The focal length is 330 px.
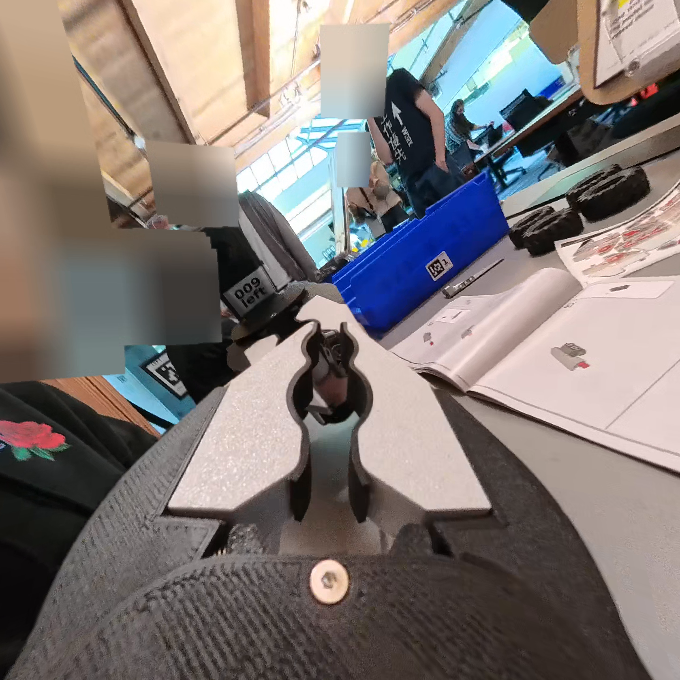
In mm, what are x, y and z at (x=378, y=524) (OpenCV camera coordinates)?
(8, 42, 73)

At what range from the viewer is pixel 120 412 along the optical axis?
2.595 ft

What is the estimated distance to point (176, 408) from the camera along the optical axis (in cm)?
404.1

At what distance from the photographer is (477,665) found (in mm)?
40

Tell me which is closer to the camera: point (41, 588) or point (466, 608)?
point (466, 608)

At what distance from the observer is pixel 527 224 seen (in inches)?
16.82

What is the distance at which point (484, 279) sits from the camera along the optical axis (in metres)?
0.440

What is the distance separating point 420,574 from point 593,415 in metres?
0.158

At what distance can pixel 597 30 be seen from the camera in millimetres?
370

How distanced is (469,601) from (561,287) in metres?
0.276

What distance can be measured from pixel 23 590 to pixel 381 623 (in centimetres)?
24.6

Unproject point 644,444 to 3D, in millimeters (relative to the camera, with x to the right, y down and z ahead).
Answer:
(124, 44, 136)

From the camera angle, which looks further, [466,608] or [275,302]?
[275,302]

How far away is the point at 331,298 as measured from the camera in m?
0.227

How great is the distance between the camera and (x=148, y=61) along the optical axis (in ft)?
10.517

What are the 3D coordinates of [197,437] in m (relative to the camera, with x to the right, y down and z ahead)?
(-0.035, 0.024, 0.077)

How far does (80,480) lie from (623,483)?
356 millimetres

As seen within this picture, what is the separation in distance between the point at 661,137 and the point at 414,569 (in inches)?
25.16

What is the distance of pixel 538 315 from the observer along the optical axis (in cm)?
26.0

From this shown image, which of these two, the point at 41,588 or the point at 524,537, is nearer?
the point at 524,537

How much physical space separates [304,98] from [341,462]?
6.181 metres
